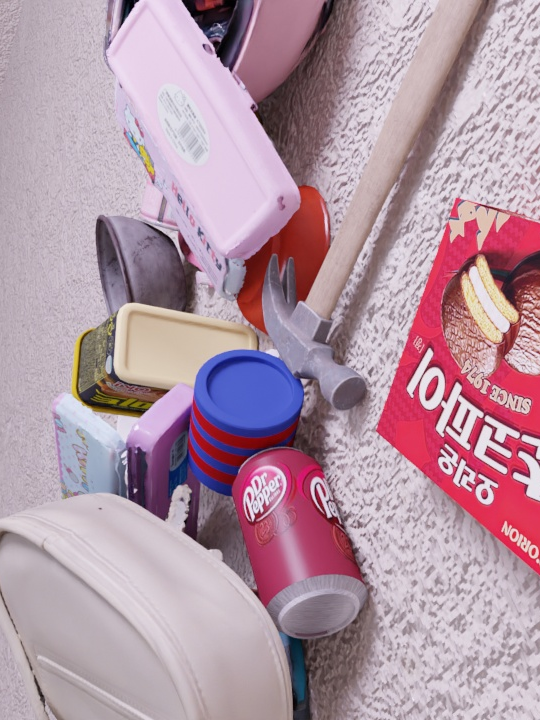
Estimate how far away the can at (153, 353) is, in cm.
77.0
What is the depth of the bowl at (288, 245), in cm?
71.4
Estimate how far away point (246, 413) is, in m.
0.623
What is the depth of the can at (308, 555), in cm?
58.4
